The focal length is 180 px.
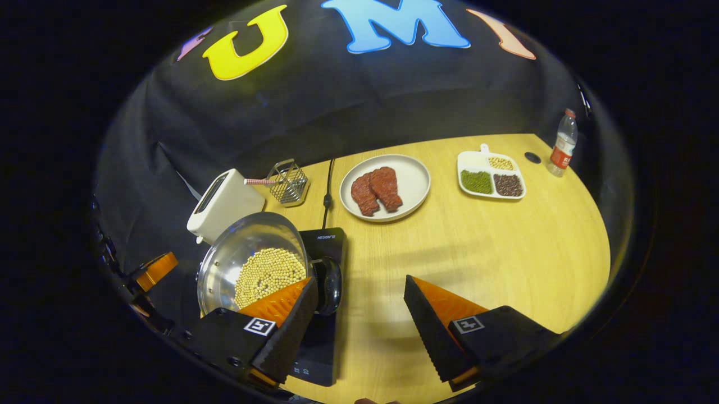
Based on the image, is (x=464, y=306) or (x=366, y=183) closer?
(x=464, y=306)

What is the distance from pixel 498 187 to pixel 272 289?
1.564 feet

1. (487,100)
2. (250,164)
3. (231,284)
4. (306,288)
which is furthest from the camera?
(250,164)

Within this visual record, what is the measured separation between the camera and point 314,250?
30.1 centimetres

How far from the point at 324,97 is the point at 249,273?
0.508 metres

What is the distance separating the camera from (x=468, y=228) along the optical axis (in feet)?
0.944

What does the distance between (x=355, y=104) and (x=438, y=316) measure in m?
0.525

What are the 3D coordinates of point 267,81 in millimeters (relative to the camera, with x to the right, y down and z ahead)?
(-266, -403, 338)

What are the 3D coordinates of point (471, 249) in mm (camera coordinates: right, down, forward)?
(190, 84, 261)

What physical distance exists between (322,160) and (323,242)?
1.229 feet

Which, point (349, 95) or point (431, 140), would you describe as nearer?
point (349, 95)

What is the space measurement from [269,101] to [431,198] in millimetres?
536

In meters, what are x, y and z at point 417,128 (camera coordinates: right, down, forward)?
(0.166, -0.261, 0.471)

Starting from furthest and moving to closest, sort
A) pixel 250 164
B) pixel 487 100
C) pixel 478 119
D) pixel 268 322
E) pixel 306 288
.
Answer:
pixel 250 164 → pixel 478 119 → pixel 487 100 → pixel 306 288 → pixel 268 322

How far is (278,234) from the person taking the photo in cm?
26.8

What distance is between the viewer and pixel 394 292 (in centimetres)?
26.0

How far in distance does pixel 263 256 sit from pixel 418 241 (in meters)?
0.281

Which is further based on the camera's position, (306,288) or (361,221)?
(361,221)

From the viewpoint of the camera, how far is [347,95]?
399mm

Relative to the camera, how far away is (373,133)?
1.633ft

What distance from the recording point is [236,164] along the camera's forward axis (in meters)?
0.578

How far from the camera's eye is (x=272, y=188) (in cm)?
44.7

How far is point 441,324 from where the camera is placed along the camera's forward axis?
0.227 feet
